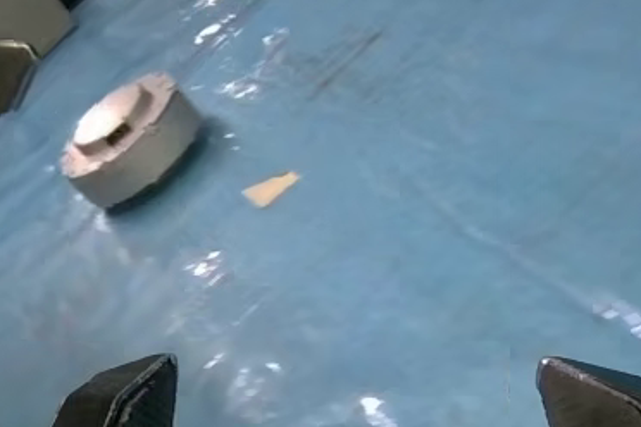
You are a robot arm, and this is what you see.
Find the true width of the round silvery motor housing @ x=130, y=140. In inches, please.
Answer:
roughly 3.2 in
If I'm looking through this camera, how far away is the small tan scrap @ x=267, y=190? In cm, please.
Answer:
roughly 33.5 cm
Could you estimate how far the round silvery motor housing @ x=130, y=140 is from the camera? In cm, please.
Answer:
roughly 37.1 cm
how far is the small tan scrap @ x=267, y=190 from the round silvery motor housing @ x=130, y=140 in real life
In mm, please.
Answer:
roughly 91 mm
